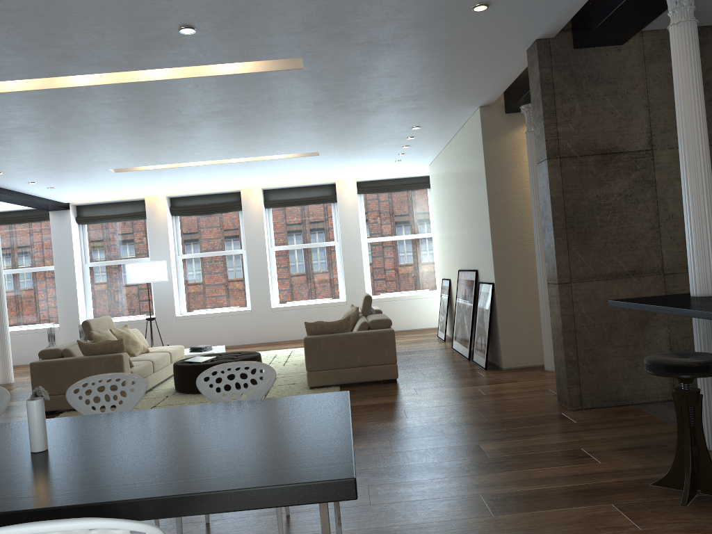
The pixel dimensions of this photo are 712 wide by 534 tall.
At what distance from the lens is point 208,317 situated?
1188 centimetres

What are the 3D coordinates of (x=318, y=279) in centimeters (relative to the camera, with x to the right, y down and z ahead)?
(-74, 24, 1227)

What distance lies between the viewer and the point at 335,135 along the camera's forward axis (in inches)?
310

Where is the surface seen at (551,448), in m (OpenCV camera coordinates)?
(1.28, 1.19, 4.04)

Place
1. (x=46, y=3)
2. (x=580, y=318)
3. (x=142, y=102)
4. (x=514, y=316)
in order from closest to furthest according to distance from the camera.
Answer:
(x=46, y=3), (x=580, y=318), (x=142, y=102), (x=514, y=316)

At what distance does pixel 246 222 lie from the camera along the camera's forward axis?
1191 centimetres

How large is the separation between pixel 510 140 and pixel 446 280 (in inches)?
140

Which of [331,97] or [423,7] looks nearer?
[423,7]

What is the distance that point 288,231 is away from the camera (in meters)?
12.3

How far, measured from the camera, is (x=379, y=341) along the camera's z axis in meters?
6.73

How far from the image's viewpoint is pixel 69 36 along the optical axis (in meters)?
4.11

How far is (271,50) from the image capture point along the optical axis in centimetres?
469

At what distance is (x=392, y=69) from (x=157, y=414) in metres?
3.78

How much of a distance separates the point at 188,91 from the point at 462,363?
4.49 meters

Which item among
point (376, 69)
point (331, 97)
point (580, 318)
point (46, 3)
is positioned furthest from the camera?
point (331, 97)

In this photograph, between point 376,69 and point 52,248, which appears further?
point 52,248

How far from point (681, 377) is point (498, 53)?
10.7ft

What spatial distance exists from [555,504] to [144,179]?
8.37 m

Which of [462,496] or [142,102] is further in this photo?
[142,102]

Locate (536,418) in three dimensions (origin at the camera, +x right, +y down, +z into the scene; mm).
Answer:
(1404, 1182, 4798)

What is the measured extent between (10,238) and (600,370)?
450 inches

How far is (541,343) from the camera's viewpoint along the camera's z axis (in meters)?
7.01

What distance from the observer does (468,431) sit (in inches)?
182
